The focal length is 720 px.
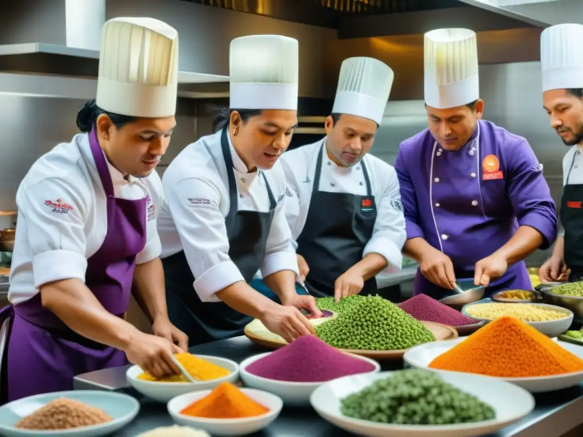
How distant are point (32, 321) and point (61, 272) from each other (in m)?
0.34

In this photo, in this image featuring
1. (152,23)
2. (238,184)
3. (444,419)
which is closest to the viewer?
(444,419)

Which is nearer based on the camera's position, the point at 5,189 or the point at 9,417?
the point at 9,417

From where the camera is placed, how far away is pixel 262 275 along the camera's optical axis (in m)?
2.47

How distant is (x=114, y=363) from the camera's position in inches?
77.0

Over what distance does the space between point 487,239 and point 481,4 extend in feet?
3.82

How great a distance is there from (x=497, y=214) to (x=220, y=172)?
1.29 m

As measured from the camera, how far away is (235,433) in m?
1.25

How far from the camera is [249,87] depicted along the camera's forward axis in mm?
2299

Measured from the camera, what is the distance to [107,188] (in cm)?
183

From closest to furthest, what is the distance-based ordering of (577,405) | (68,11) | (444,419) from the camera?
(444,419) < (577,405) < (68,11)

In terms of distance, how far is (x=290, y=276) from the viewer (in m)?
2.36

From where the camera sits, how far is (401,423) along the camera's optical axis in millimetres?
1201

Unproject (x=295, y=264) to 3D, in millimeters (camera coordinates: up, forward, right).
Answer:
(-152, 2396, 12)

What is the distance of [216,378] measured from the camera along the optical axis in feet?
4.88

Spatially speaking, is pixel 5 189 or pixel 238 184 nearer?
pixel 238 184

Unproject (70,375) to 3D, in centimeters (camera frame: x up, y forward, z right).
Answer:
(-41, 188, -57)

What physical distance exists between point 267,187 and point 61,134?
4.71 ft

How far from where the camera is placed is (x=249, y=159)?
2.27m

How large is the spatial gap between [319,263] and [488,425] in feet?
5.87

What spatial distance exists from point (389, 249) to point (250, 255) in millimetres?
723

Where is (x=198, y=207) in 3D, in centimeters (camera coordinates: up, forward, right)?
(3, 211, -27)
